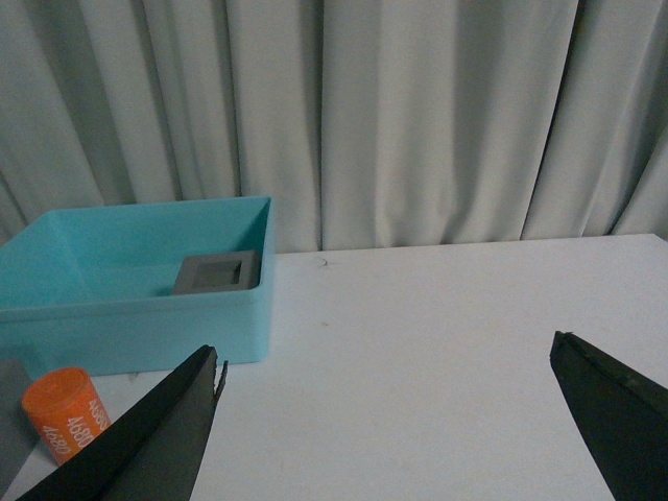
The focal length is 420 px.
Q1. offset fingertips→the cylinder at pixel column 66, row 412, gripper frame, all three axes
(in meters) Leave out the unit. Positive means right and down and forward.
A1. -0.220, +0.201, +0.143

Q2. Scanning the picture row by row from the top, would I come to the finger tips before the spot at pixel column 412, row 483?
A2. yes

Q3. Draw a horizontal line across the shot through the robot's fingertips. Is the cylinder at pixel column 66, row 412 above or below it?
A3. below

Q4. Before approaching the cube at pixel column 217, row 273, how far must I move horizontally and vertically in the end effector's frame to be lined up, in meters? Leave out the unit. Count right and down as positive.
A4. -0.144, +0.189

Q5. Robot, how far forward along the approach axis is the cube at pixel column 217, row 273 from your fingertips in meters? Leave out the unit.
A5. 0.328

